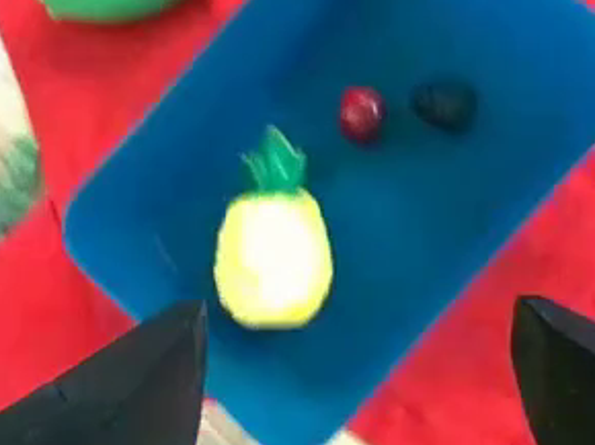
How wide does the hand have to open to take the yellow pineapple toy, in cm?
4.2 centimeters
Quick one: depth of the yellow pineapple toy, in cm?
24.7 centimeters
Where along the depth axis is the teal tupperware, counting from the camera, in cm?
26.3 centimeters
